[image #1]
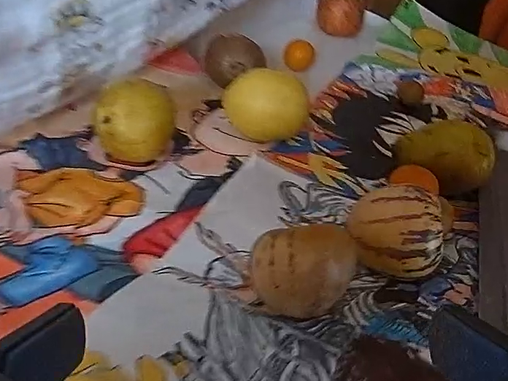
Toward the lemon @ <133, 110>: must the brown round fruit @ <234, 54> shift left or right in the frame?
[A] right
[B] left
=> B
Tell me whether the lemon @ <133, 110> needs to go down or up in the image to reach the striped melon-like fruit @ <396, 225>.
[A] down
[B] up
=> A
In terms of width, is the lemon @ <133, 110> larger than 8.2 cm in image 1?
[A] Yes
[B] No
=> B
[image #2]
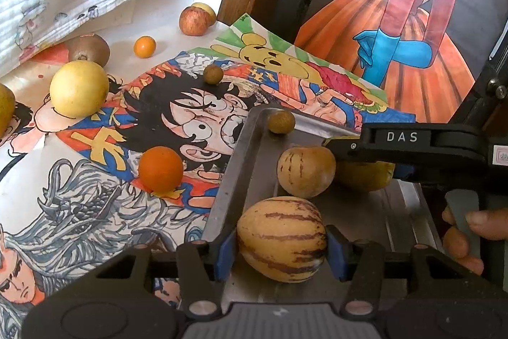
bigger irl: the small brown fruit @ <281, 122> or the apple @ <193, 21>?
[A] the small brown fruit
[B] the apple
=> B
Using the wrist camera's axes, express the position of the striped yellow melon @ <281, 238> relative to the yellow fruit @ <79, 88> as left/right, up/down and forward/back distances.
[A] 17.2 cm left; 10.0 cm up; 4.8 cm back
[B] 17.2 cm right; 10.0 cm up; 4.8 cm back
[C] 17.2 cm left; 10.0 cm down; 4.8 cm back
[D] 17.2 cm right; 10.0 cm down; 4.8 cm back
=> D
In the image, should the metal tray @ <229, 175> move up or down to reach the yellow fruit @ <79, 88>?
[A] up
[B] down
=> A
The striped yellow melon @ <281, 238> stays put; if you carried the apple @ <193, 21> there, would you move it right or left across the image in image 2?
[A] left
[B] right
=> B
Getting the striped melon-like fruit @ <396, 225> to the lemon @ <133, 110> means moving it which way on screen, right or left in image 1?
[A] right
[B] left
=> B
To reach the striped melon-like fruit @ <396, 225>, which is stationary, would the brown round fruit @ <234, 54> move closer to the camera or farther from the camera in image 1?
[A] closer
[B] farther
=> A
